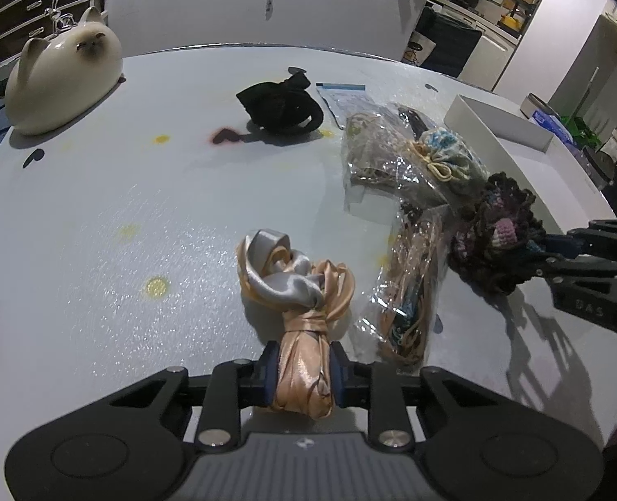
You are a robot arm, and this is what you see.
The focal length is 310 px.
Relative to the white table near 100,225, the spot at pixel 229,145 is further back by 7 centimetres.
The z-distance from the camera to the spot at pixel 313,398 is 12 centimetres.
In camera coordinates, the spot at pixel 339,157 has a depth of 28 centimetres.
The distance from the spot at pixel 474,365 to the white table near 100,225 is 30 centimetres.
